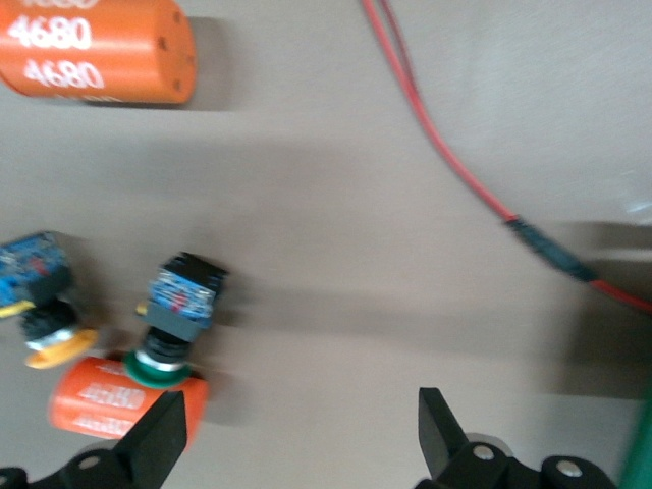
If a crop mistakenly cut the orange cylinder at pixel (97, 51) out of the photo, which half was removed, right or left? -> Left
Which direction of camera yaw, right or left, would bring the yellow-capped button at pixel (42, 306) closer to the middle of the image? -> Left
